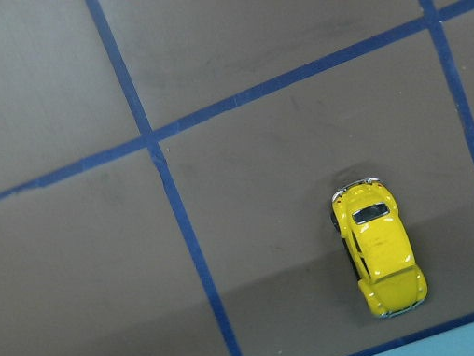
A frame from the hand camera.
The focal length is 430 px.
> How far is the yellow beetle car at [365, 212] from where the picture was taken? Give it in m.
0.331
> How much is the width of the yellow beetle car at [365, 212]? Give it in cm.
4.5
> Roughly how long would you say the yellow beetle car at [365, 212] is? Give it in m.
0.111
